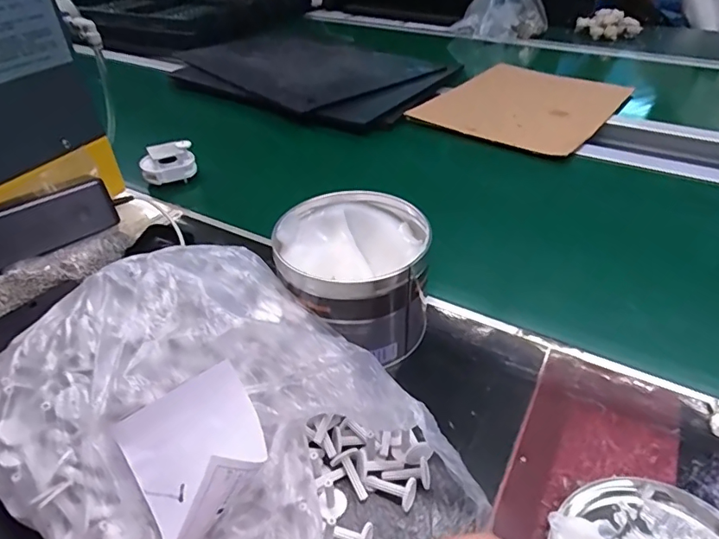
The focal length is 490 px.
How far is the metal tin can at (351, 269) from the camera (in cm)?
42.8
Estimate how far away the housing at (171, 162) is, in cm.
66.9
